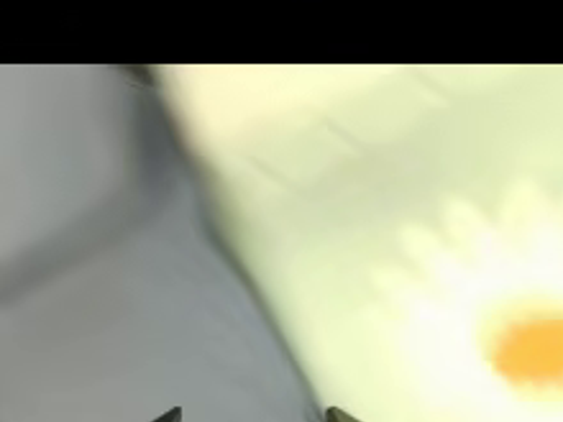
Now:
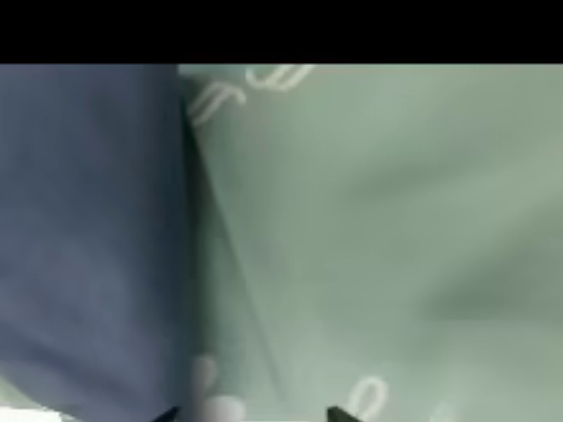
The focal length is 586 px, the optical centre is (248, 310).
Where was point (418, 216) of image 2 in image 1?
[182, 301]
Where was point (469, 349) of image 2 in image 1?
[225, 362]
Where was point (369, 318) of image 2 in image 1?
[183, 357]
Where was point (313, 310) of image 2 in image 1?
[160, 360]
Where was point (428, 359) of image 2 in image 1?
[213, 372]
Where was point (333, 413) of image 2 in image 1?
on the gripper
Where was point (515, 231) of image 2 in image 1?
[217, 300]
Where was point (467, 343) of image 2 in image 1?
[223, 359]
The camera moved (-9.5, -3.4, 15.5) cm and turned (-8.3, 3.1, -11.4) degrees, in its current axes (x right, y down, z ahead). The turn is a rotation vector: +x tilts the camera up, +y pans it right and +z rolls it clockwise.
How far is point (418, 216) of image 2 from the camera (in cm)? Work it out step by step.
Same point in image 1: (182, 301)
Lens distortion: small
With the camera's turn undone = (182, 301) rotated by (8.3, -3.1, 11.4) degrees = (160, 199)
Parallax in x = 160 - 418 = -258 px
Pixels from centre = 160 - 248 = -88 px
Depth = (focal length * move right - pixels from centre * move ahead) / parallax = (586 * (-9.5) - (-88) * 15.5) / (-258) = (-5567 - (-1364)) / (-258) = -4203 / (-258) = 16.3 cm
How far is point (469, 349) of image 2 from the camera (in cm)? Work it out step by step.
Same point in image 1: (225, 362)
Lens distortion: small
With the camera's turn undone = (225, 362) rotated by (8.3, -3.1, 11.4) degrees = (192, 269)
Parallax in x = 192 - 469 = -277 px
Pixels from centre = 192 - 248 = -56 px
Depth = (focal length * move right - pixels from centre * move ahead) / parallax = (586 * (-9.5) - (-56) * 15.5) / (-277) = (-5567 - (-868)) / (-277) = -4699 / (-277) = 17.0 cm
